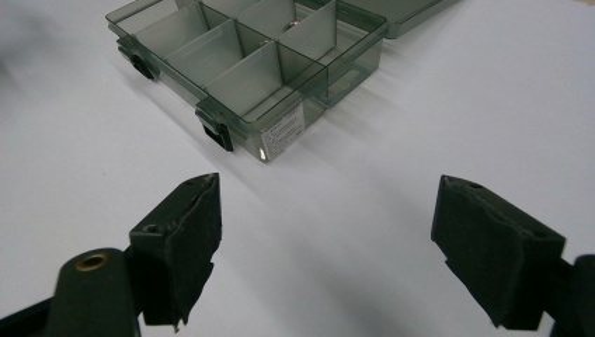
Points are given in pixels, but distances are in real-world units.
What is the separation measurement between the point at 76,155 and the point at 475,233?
267mm

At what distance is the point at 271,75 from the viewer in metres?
0.228

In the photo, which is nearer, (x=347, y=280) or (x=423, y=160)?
(x=347, y=280)

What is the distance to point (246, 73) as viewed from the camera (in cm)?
20.9

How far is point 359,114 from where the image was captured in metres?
0.220

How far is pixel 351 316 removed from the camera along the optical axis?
0.148 meters

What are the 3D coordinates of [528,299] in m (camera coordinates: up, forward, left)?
(-0.029, 0.067, -0.051)

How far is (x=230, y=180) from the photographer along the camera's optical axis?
20.1 centimetres

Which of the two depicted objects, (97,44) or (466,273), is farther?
(97,44)

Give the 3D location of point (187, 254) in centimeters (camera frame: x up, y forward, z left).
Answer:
(-2.1, 7.3, 2.6)

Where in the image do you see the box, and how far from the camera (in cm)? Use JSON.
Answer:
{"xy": [246, 63], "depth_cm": 20.5}

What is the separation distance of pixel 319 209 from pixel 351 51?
10.5 cm

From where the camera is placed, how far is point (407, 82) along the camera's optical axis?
0.232 metres

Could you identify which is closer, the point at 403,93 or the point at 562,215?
the point at 562,215

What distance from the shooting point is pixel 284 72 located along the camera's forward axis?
0.762 feet

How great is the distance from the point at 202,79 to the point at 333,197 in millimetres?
146

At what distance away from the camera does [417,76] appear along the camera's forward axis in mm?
234

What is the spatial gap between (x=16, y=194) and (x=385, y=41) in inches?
12.20
